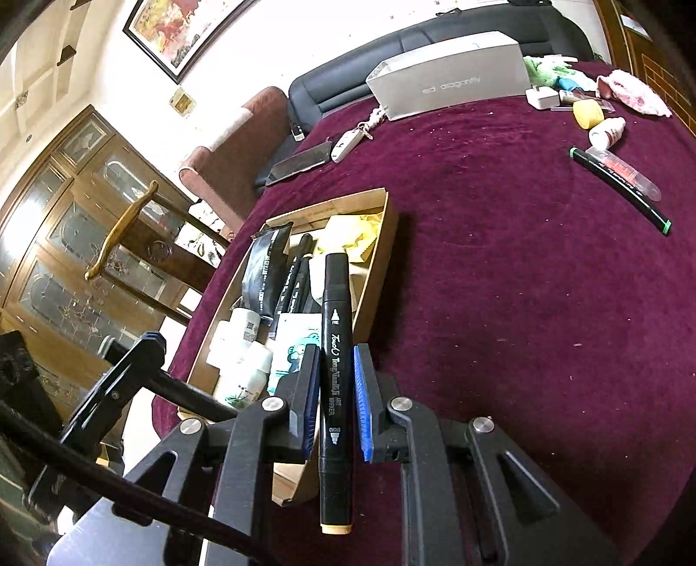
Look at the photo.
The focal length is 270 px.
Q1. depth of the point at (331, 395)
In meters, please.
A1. Its depth is about 0.109 m.

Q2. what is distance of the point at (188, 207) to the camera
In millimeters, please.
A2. The point at (188, 207) sits about 2774 mm away.

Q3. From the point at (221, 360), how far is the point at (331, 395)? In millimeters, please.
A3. ~213 mm

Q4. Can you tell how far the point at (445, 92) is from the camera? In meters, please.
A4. About 0.333 m from the camera.

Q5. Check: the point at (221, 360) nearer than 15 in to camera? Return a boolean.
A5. True

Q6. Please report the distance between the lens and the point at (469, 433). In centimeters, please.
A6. Around 6.3 cm.

